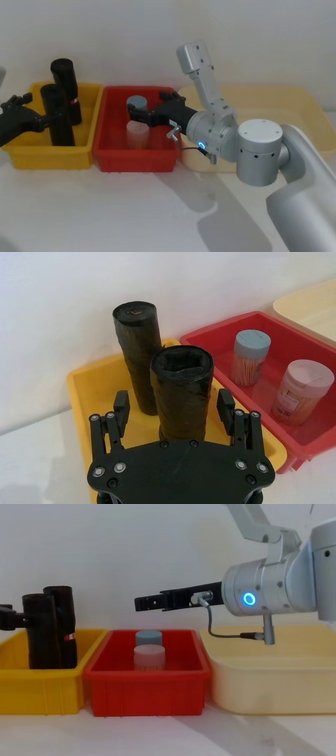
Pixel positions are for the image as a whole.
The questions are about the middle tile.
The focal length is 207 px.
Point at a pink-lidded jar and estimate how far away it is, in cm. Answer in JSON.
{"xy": [304, 391], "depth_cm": 24.4}
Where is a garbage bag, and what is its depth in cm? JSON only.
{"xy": [181, 394], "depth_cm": 15.1}
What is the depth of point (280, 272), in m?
0.389
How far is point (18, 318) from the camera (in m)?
0.225
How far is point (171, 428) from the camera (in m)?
0.188
